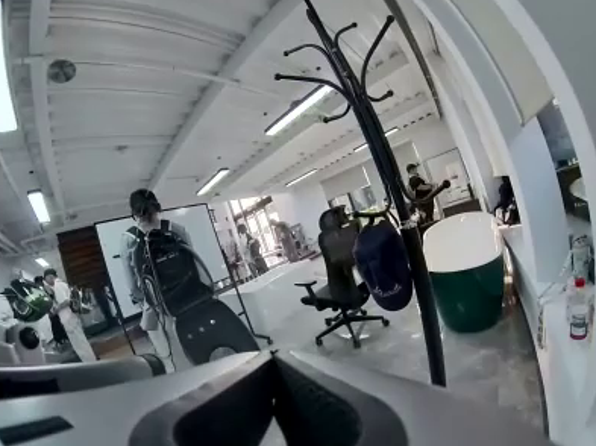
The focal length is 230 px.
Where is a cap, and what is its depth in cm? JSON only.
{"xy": [384, 263], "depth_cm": 56.3}
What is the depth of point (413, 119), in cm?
395.1
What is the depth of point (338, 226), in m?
1.759
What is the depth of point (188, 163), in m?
3.971
